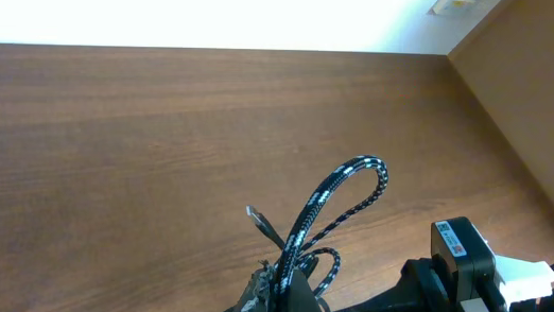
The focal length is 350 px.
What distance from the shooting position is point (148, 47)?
0.615m

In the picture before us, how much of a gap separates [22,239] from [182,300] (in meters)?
0.195

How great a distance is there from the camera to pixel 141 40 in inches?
23.68

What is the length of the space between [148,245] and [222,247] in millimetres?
97

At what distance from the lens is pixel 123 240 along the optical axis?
1.423 ft

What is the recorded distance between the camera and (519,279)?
0.192 metres

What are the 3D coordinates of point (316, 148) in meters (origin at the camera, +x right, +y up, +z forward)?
(0.074, 0.015, 0.640)

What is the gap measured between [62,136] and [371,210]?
1.634 ft

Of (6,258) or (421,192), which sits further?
(421,192)

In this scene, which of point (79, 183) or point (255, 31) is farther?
point (255, 31)

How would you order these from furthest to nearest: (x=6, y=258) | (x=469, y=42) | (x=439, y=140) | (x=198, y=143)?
(x=469, y=42) → (x=439, y=140) → (x=198, y=143) → (x=6, y=258)

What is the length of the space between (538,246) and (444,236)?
708 millimetres

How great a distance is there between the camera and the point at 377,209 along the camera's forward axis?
2.019 feet

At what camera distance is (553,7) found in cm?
81.2

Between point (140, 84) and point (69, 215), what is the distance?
0.239 m

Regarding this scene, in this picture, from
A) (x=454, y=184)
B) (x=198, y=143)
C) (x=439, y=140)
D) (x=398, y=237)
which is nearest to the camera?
(x=198, y=143)

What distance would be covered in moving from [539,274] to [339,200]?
404mm

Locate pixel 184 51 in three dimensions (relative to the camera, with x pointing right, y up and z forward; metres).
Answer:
(-0.170, 0.191, 0.641)

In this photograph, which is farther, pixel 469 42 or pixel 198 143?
pixel 469 42

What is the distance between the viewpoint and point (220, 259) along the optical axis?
0.465m

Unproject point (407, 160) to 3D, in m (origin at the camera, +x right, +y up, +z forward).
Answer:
(0.274, -0.010, 0.717)

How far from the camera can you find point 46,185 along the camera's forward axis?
0.435 meters

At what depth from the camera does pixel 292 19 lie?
0.688 meters
